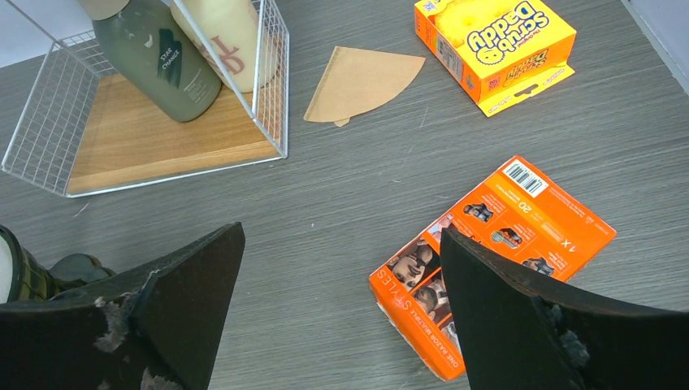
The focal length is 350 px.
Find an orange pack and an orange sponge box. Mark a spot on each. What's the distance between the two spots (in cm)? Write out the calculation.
Orange pack: at (517, 214), depth ≈ 29.3 cm
Orange sponge box: at (500, 41), depth ≈ 34.6 cm
Offset across the image ≈ 17.0 cm
Depth offset = 34.6 − 29.3 = 5.3 cm
Distance = √(offset across the image² + depth offset²) = √(17.0² + 5.3²) = 17.8 cm
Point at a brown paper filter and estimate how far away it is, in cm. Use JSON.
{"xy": [366, 76], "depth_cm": 41.9}
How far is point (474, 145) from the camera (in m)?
0.355
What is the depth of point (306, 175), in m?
0.385
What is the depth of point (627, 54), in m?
0.356
